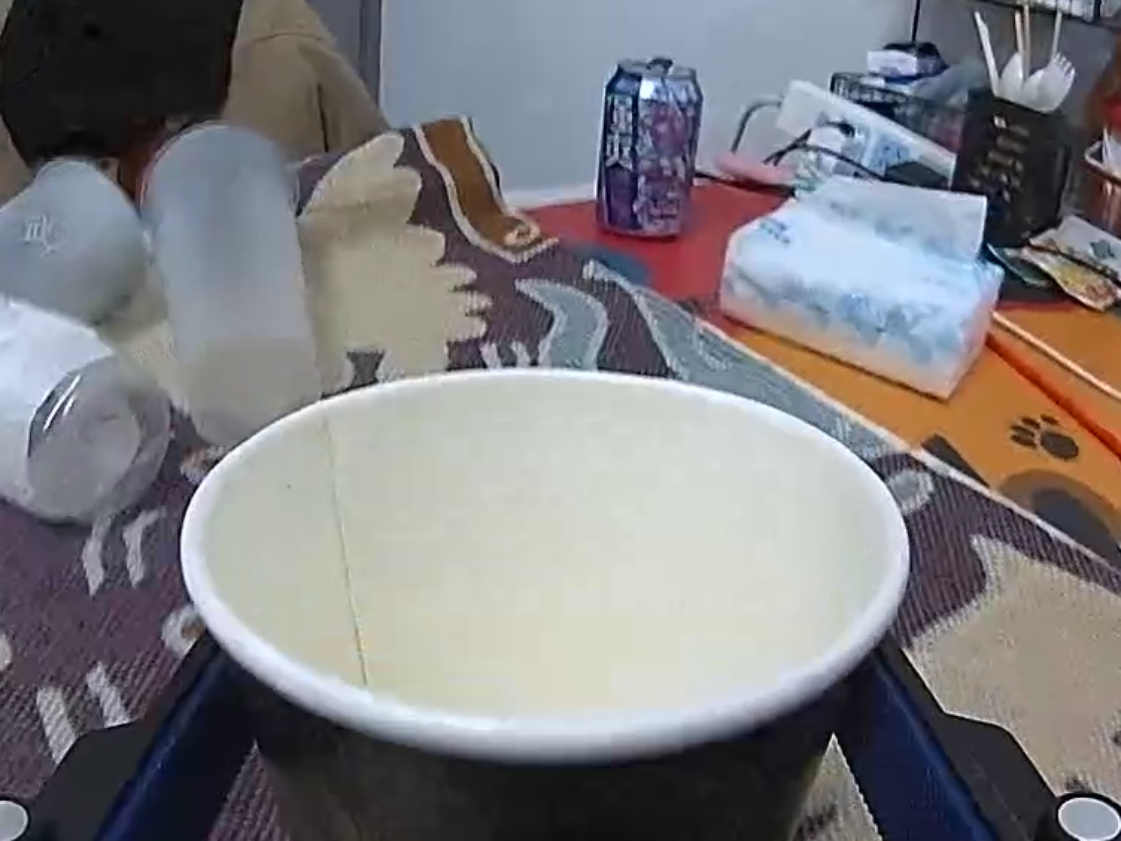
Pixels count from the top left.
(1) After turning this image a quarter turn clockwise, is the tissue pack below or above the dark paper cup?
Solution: below
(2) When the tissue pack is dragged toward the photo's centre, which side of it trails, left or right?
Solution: right
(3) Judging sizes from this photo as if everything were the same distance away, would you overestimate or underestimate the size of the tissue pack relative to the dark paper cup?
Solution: underestimate
